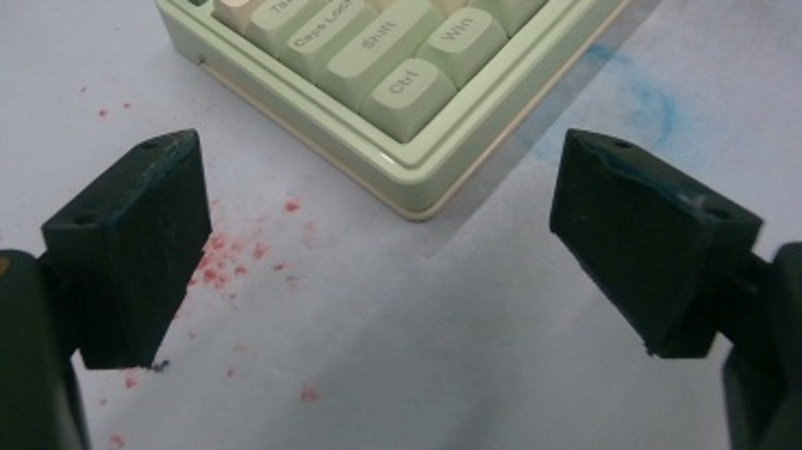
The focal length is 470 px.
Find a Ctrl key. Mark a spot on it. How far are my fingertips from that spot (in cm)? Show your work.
Where the fingertips would meet: pixel (377, 169), depth: about 10.8 cm
Ctrl key: pixel (409, 96), depth: about 12.7 cm
Ahead = object depth - fingertip depth = 12.7 - 10.8 = 1.9 cm
Right of the fingertips: about 0.9 cm
Down from the fingertips: about -2.0 cm
Straight-line distance = sqrt(ahead^2 + right^2 + down^2) = sqrt(1.9^2 + 0.9^2 + (-2.0)^2) = 2.9 cm
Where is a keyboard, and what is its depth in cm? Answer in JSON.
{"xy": [396, 35], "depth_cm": 13.9}
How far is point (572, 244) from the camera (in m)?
0.10
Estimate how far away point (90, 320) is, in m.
0.07
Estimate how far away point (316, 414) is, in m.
0.12
